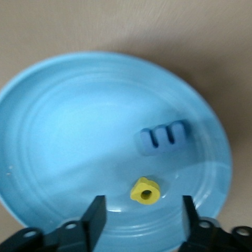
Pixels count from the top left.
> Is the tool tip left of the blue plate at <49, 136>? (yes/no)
no
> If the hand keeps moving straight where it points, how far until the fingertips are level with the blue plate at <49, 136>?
Something like 1.4 centimetres.
